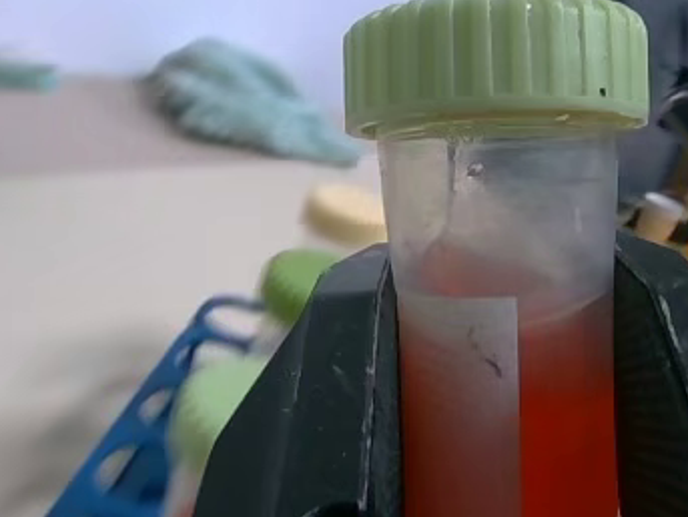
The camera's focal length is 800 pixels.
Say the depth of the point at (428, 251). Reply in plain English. Close to 81 millimetres.
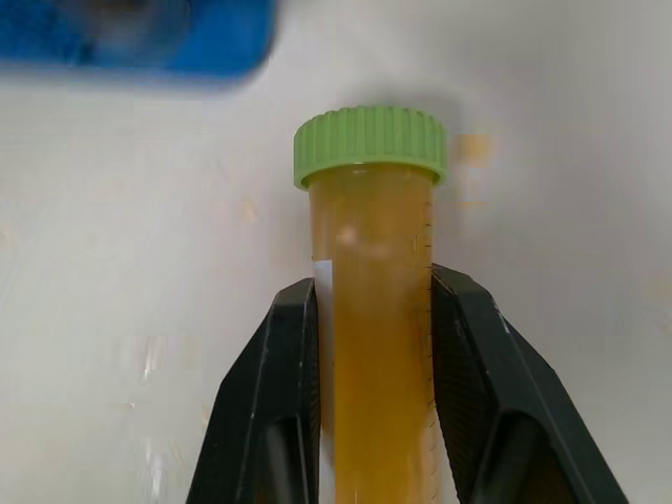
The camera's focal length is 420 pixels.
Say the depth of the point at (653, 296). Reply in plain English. Close to 103 millimetres.
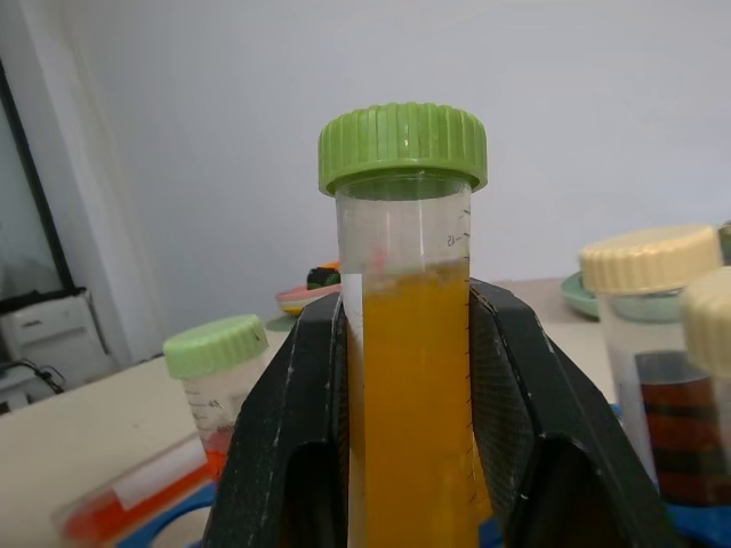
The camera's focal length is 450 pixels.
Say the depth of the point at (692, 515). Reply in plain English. Close to 124 millimetres.
